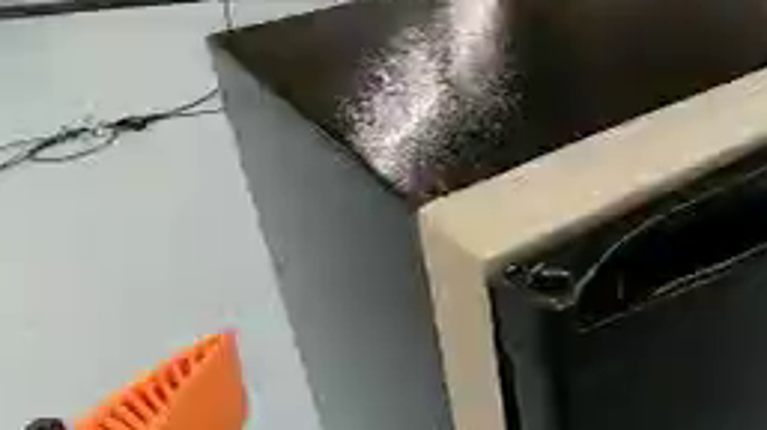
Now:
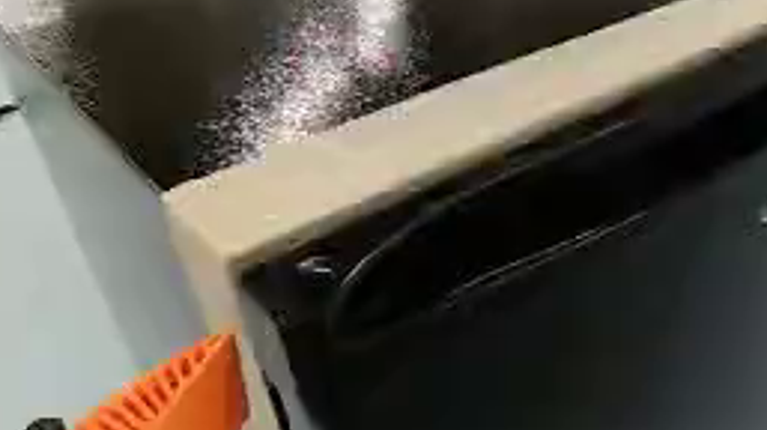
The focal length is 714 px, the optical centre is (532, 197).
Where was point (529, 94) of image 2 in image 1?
[696, 134]
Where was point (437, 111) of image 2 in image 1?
[620, 148]
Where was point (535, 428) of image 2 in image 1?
[697, 415]
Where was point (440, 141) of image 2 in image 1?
[629, 174]
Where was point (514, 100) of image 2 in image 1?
[684, 139]
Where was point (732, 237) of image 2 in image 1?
out of view
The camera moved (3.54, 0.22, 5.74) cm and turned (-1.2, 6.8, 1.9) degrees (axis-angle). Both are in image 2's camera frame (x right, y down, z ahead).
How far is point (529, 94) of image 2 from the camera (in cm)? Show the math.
In image 1: (696, 134)
Lens distortion: small
Without the rotation = (696, 134) rotated by (1.2, -6.8, -1.9) degrees = (607, 116)
Shift in x = 607 - 529 = 78 px
Pixels from centre = 607 - 532 = 75 px
Depth = (focal length × move right - pixels from centre × move ahead) / shift = (714 × 3.54 - 75 × 5.74) / 78 = (2527.56 - 430.5) / 78 = 2097.06 / 78 = 26.9 cm
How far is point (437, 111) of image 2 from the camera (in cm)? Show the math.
In image 1: (620, 148)
Lens distortion: small
Without the rotation = (620, 148) rotated by (1.2, -6.8, -1.9) degrees = (533, 132)
Shift in x = 533 - 437 = 96 px
Pixels from centre = 533 - 532 = 1 px
Depth = (focal length × move right - pixels from centre × move ahead) / shift = (714 × 3.54 - 1 × 5.74) / 96 = (2527.56 - 5.74) / 96 = 2521.82 / 96 = 26.3 cm
